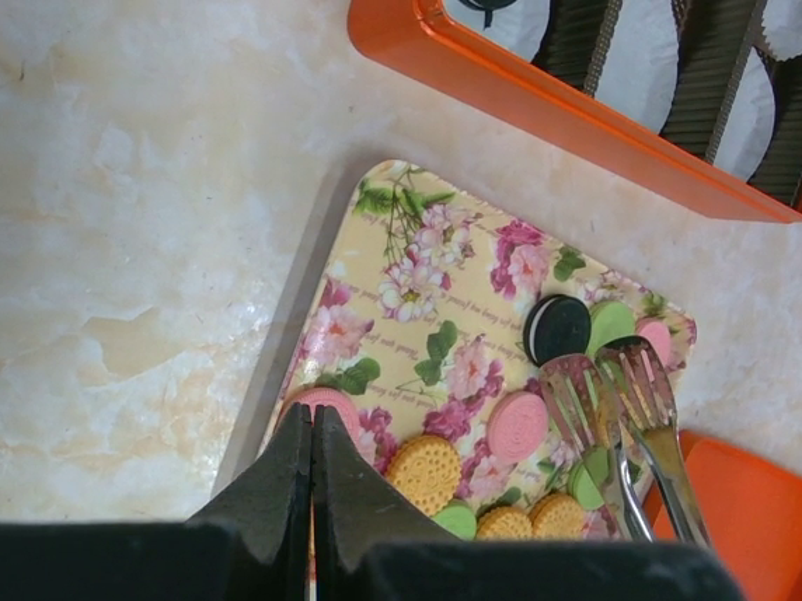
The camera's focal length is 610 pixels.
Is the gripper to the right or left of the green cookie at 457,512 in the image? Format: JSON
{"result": "left"}
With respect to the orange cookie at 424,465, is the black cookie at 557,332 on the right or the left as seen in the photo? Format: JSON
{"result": "right"}
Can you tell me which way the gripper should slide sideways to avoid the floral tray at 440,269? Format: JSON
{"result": "left"}
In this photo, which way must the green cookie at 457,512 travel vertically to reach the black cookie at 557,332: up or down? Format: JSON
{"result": "up"}
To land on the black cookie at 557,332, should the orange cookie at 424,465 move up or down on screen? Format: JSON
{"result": "up"}
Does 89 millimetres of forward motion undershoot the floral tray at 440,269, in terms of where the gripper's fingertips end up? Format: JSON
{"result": true}
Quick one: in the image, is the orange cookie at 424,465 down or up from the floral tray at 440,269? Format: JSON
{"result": "down"}
